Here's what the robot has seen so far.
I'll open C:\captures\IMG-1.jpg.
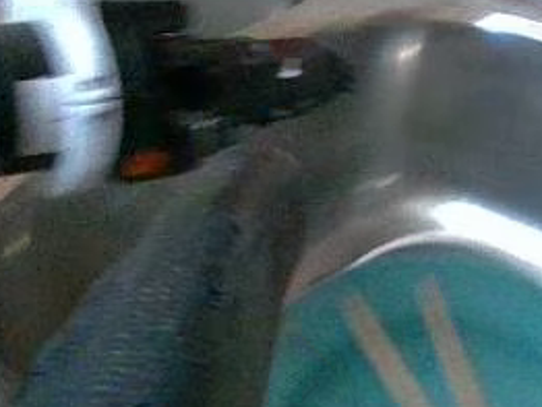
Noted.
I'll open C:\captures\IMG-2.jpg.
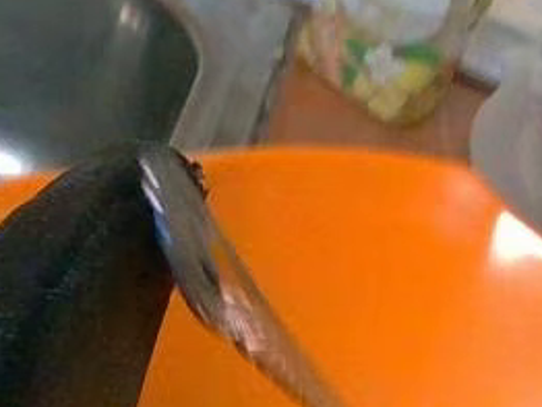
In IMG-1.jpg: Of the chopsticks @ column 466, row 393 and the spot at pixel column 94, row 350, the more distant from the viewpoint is the chopsticks @ column 466, row 393.
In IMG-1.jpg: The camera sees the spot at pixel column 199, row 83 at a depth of 0.304 meters.
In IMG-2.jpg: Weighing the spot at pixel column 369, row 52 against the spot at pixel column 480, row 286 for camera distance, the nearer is the spot at pixel column 480, row 286.
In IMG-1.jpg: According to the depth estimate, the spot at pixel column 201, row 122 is 0.308 meters from the camera.
